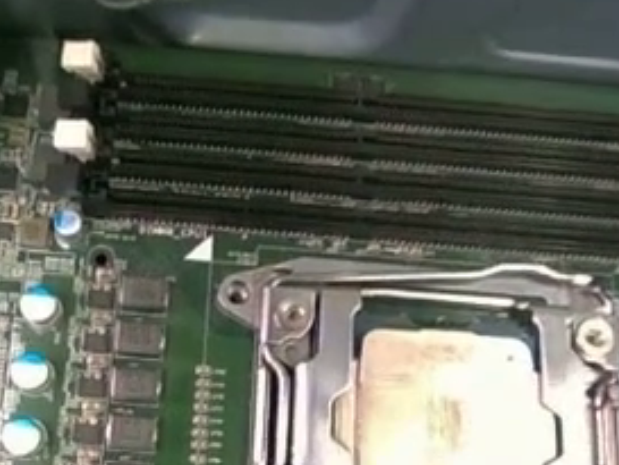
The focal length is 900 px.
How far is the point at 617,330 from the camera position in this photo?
218 millimetres

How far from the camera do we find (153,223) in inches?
8.30

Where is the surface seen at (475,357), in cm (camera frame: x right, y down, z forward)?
(3.6, 2.8, 20.7)

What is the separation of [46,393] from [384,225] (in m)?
0.088

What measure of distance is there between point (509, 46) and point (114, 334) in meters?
0.119

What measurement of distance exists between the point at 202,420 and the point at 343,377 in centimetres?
3.3

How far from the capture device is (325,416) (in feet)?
0.653

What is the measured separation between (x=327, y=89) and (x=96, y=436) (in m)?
0.101

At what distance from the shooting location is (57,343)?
19.9 centimetres

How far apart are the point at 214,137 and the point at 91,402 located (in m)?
0.069

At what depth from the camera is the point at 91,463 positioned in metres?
0.193

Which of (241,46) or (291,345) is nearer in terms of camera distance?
(291,345)

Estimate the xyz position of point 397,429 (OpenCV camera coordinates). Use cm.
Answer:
(1.9, 4.3, 20.0)

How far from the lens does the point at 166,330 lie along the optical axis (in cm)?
20.4

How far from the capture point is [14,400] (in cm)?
19.4

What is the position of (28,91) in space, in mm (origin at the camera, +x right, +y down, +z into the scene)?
(-69, -35, 215)

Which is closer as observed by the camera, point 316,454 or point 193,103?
point 316,454

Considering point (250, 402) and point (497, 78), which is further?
point (497, 78)

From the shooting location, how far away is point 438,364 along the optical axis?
0.674 ft

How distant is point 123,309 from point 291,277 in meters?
0.039

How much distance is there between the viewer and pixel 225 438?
7.86 inches
